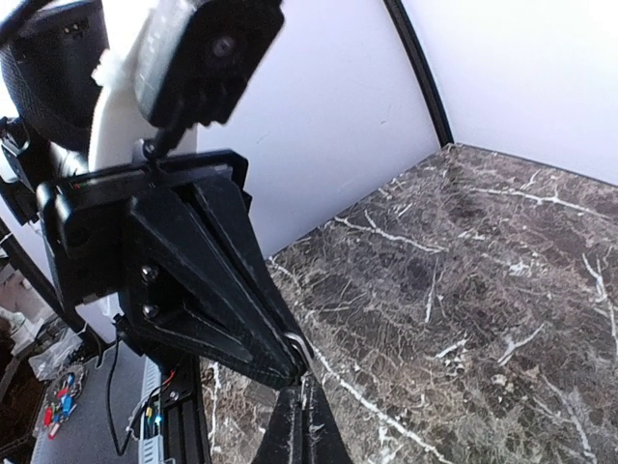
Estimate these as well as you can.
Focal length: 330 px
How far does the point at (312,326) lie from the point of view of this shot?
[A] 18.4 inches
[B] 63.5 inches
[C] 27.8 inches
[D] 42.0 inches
[A] 18.4 inches
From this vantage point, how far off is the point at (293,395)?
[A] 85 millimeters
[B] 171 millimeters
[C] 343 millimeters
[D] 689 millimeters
[A] 85 millimeters
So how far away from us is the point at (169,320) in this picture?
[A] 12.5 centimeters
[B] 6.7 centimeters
[A] 12.5 centimeters
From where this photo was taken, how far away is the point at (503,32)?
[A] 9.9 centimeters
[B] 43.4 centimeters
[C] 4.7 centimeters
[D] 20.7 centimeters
[B] 43.4 centimeters
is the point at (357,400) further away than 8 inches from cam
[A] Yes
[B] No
[A] Yes
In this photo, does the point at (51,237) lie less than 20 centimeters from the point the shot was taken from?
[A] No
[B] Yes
[B] Yes
